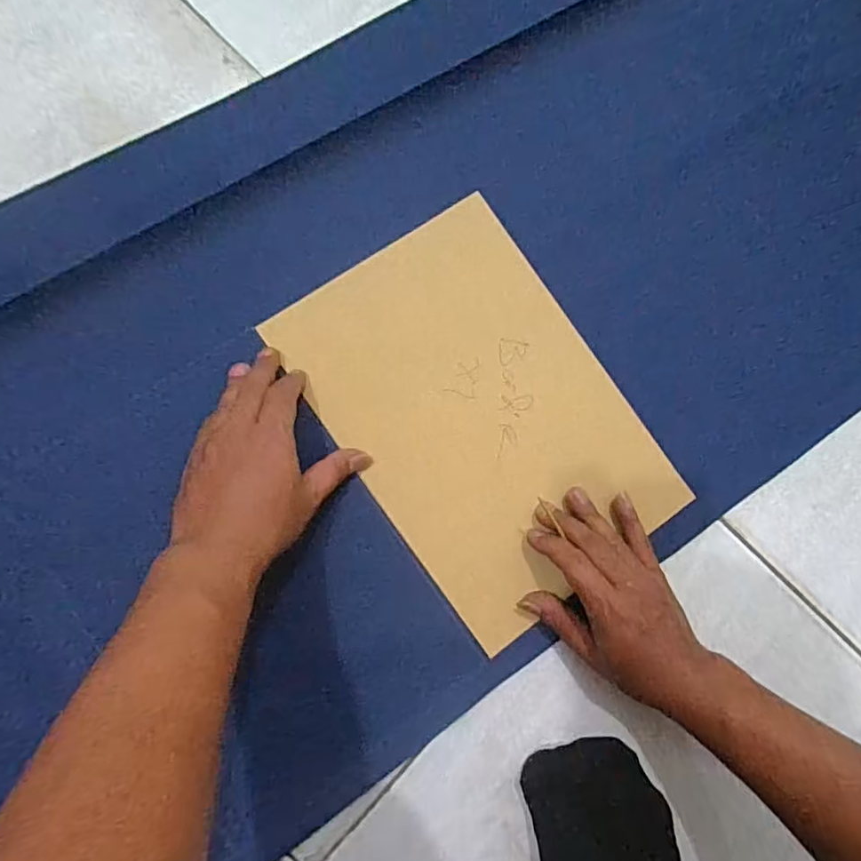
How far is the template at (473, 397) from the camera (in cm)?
46.0
